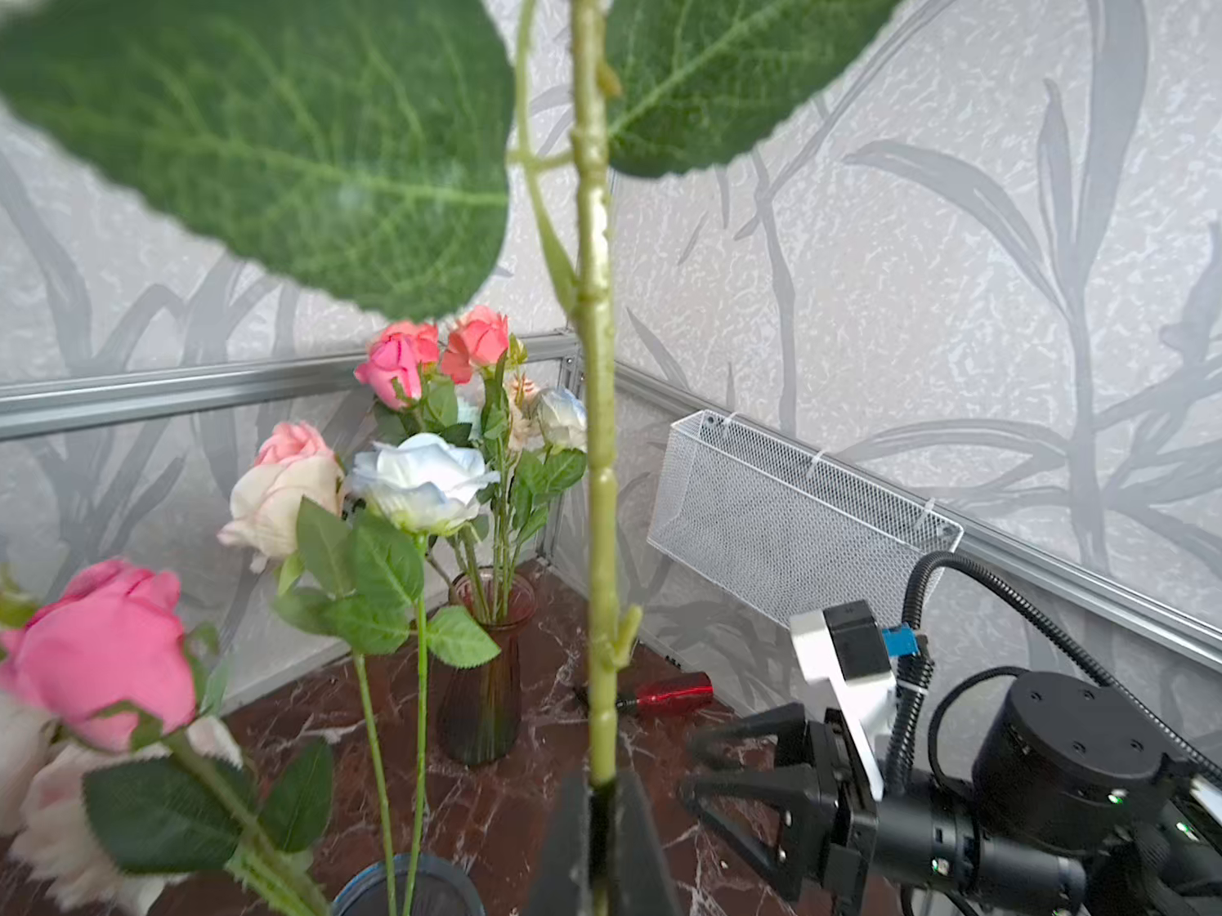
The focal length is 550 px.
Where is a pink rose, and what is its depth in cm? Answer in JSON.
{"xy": [97, 651], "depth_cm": 18.0}
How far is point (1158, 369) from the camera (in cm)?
51.4
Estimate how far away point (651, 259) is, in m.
0.81
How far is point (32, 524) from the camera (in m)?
0.48
